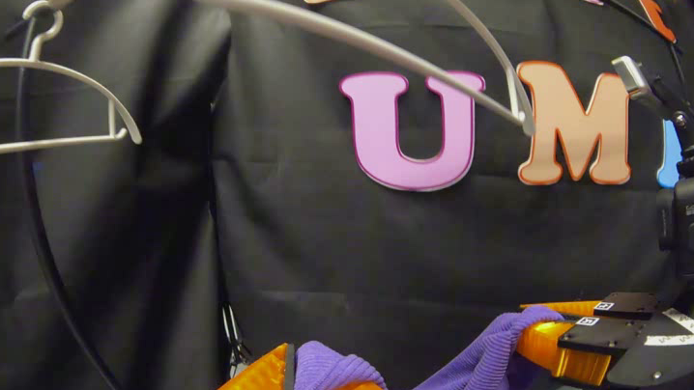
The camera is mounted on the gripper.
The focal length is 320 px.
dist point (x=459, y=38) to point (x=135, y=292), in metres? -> It's about 0.975 metres.
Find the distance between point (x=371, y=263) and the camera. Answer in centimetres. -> The camera is 71.5 centimetres from point (x=371, y=263).
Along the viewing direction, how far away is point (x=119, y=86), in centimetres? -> About 47.8 centimetres.
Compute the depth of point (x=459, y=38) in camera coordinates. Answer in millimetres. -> Somewhere near 572 millimetres.
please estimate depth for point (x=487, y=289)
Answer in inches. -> It's roughly 24.1 inches from the lens.
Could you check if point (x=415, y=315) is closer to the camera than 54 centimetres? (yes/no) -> no
